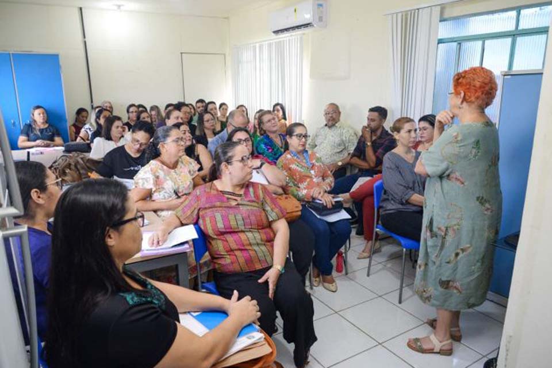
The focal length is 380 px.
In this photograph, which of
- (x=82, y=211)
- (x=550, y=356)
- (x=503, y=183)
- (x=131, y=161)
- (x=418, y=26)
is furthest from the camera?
(x=418, y=26)

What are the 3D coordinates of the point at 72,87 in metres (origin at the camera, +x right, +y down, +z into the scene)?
(-3.81, -1.81, 7.03)

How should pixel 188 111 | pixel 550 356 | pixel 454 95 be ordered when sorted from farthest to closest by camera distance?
pixel 188 111 > pixel 454 95 > pixel 550 356

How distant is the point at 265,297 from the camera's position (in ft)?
6.43

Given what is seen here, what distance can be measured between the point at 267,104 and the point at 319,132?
2.44 metres

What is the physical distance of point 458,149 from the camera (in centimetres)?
187

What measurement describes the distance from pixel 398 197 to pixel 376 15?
113 inches

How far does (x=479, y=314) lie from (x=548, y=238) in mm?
1452

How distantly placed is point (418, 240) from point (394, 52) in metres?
2.67

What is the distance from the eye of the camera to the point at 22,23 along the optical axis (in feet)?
21.5

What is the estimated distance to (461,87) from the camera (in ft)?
6.26

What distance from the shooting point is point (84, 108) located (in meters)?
7.13

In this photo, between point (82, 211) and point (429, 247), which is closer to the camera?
point (82, 211)

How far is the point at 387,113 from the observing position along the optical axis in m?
4.55

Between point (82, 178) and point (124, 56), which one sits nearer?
point (82, 178)

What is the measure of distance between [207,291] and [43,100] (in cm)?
594

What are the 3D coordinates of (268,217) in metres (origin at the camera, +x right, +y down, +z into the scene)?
(-0.05, 0.19, 2.21)

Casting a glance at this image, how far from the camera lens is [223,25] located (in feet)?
27.1

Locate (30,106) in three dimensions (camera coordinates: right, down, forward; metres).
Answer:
(-4.13, -1.30, 6.33)

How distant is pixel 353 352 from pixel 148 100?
691cm

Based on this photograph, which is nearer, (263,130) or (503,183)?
(503,183)

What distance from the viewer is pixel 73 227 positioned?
1.01 metres

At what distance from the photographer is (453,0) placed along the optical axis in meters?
3.71
